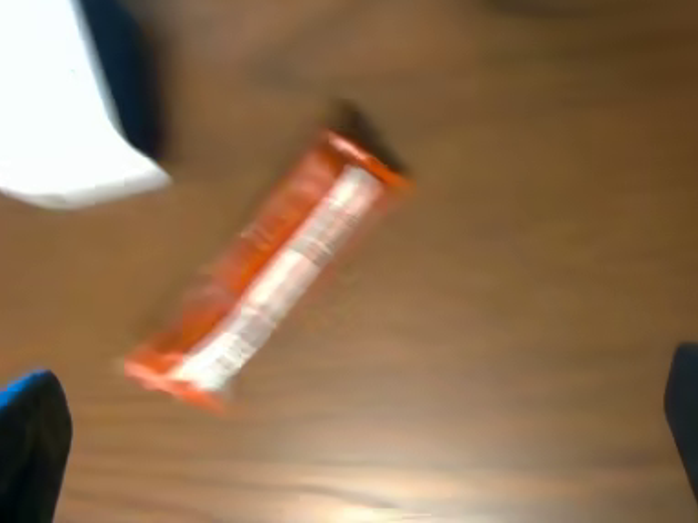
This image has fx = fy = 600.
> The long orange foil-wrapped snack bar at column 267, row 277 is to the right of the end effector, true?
Nope
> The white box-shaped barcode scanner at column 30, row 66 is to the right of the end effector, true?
Nope
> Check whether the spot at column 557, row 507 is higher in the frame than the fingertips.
Nope
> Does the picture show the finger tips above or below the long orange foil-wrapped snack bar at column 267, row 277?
Below
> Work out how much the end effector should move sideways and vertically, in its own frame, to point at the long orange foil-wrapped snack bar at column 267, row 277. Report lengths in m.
0.049 m to the left, then 0.109 m down
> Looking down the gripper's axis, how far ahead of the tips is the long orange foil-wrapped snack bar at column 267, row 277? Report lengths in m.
Approx. 0.209 m
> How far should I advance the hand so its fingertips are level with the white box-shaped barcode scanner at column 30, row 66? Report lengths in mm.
Approx. 215 mm
